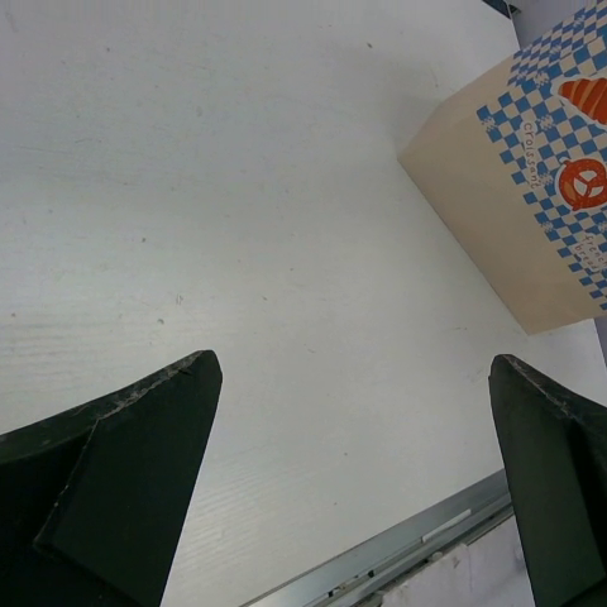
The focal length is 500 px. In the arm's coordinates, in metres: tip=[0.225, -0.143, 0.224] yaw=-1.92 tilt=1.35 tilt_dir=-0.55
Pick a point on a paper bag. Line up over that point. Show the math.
Paper bag: at (591, 171)
Spot straight below the gripper: (121, 432)
Gap right in the image ≈ 0.290 m
Gap up in the image ≈ 0.238 m
Image right, in the arm's axes = (cos(yaw), sin(yaw)) = (cos(-1.92), sin(-1.92)) = (-0.342, -0.940)
Image up, in the arm's axes = (-sin(yaw), cos(yaw)) = (0.940, -0.342)
Move = gap right × image right + gap up × image up = 0.290 × (-0.342, -0.940) + 0.238 × (0.940, -0.342) = (0.125, -0.354) m
Target = tip + move = (0.225, -0.143) + (0.125, -0.354) = (0.350, -0.497) m
Length of the move = √(0.125² + (-0.354)²) = 0.375 m
Already lined up (within 0.02 m)? 0.375 ≥ 0.02, so no
